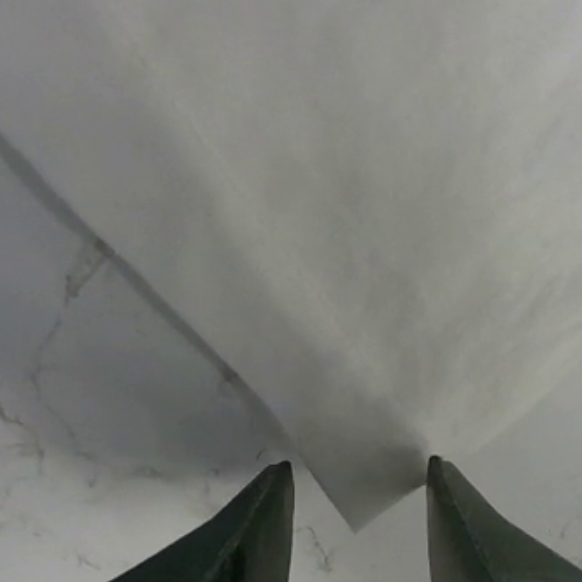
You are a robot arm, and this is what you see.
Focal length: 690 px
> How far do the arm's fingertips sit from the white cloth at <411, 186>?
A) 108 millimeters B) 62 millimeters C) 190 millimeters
B
